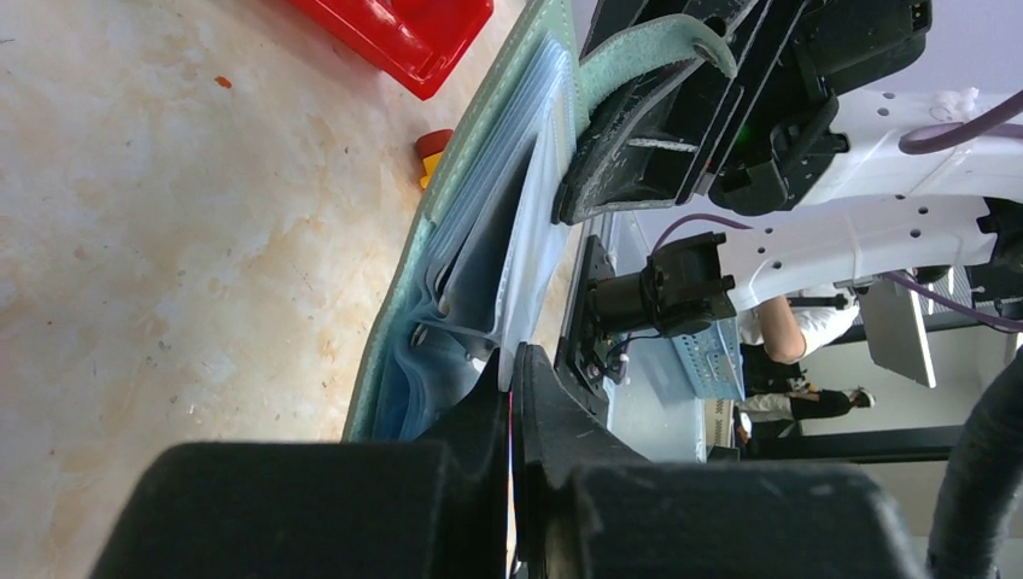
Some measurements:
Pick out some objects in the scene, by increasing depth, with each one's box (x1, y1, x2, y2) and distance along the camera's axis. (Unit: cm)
- red plastic tray: [290, 0, 493, 100]; 29.8 cm
- red and yellow toy: [415, 129, 454, 189]; 33.9 cm

